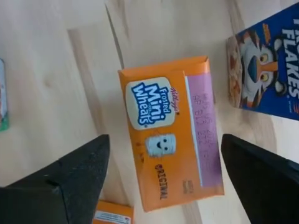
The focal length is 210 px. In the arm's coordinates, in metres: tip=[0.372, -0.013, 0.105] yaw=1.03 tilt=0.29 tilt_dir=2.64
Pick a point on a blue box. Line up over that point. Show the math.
Blue box: at (292, 68)
Spot straight below the gripper: (171, 145)
Gap right in the image ≈ 0.078 m
Gap up in the image ≈ 0.043 m
Image right, in the arm's axes = (cos(yaw), sin(yaw)) = (cos(1.03), sin(1.03)) = (0.515, 0.857)
Image up, in the arm's axes = (-sin(yaw), cos(yaw)) = (-0.857, 0.515)
Move = gap right × image right + gap up × image up = 0.078 × (0.515, 0.857) + 0.043 × (-0.857, 0.515) = (0.003, 0.089) m
Goal = tip + move = (0.372, -0.013) + (0.003, 0.089) = (0.375, 0.076) m
Length of the move = √(0.003² + 0.089²) = 0.089 m
Lined up before the move (within 0.02 m)? 0.089 ≥ 0.02, so no
